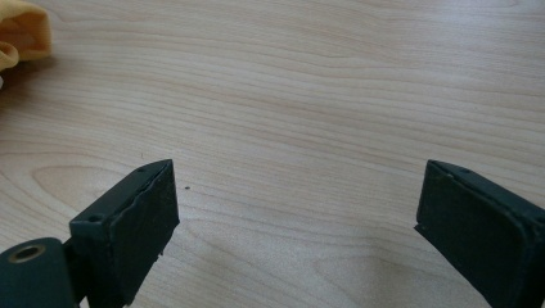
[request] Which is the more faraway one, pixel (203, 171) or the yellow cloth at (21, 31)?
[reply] the yellow cloth at (21, 31)
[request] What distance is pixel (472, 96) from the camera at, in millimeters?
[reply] 153 mm
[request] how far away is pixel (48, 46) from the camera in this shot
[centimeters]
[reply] 18.0 cm
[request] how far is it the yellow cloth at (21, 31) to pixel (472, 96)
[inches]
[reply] 10.6 in
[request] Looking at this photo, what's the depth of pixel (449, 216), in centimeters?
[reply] 7.9 cm
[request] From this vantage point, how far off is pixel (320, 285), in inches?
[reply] 4.2 in
